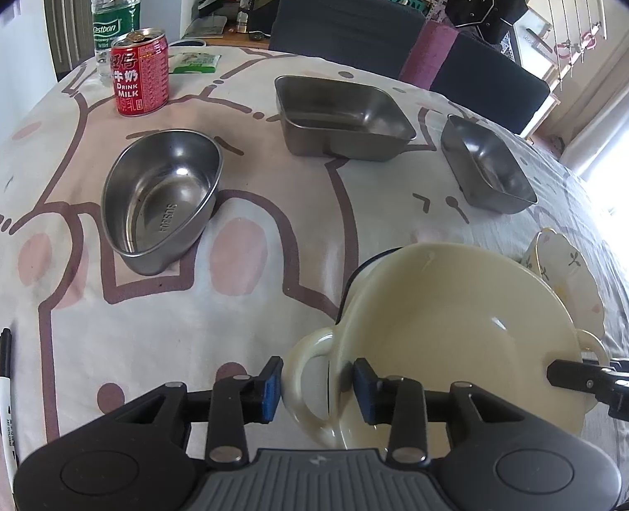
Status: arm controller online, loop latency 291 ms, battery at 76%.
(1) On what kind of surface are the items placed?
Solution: A table with a patterned cloth
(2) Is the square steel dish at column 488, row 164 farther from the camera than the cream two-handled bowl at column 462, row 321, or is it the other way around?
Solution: square steel dish
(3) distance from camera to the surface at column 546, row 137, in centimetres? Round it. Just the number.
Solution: 230
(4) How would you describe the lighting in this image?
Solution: The scene is brightly lit, with the strongest light coming from the right side.
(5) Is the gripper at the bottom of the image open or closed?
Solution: It is open.
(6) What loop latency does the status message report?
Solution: 291 ms
